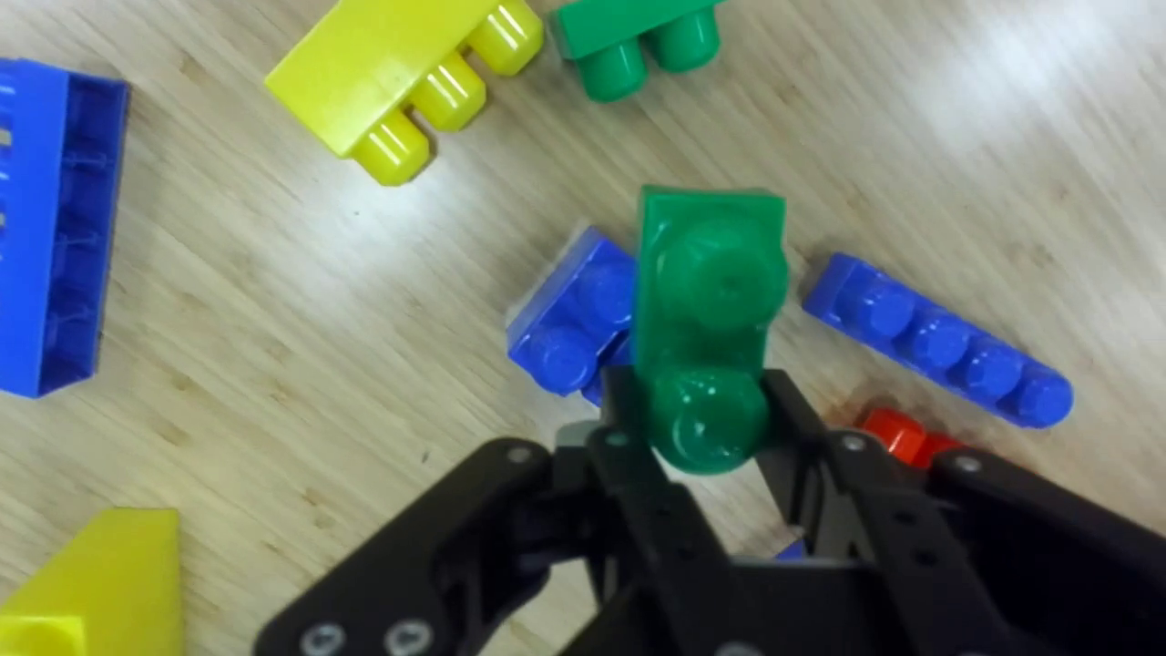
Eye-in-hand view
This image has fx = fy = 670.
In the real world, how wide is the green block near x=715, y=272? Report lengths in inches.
1.2
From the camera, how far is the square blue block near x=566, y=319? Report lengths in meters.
0.269
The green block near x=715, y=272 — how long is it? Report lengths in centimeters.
6.3
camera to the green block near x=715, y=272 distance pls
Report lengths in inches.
5.6
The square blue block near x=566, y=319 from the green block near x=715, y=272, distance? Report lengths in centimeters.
13.1
